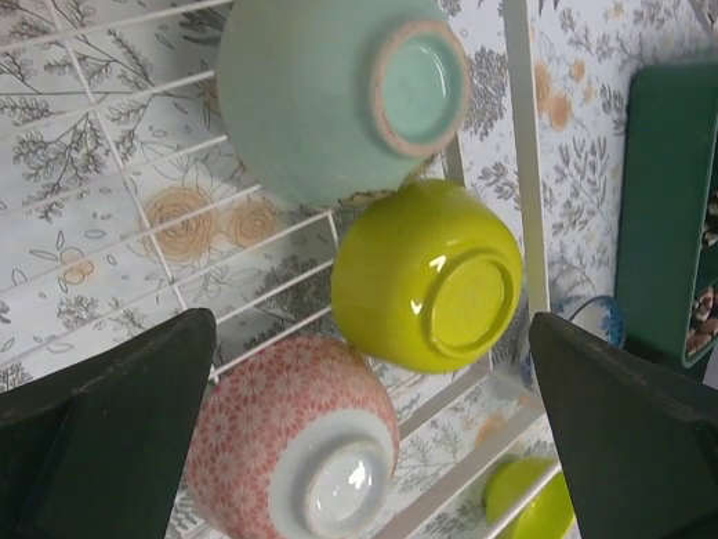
Prompt: Getting the red-patterned bowl at (296, 438) to the yellow-green bowl at (428, 266) means moving it which way on screen, right or left? Format: JSON
Response: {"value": "right"}

Prompt: The yellow-green bowl at (428, 266) narrower than 4 cm? Format: JSON
Response: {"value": false}

Prompt: Is the red-patterned bowl at (296, 438) narrow enough to fit between the fingers when they open to 4 cm? Format: JSON
Response: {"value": false}

Prompt: Could you work out how the pale mint bowl at (341, 72) must move to reach the yellow-green bowl at (428, 266), in terms of the camera's left/right, up/down and forward/back? I need it in cm. A rough figure will do. Use signs: + is right and up and forward. Format: JSON
Response: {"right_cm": 4, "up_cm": -7, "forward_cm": 6}

Prompt: Down or up: in the picture, where is the yellow-green bowl at (428, 266) compared with the red-patterned bowl at (296, 438)? Format: JSON
Response: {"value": "up"}

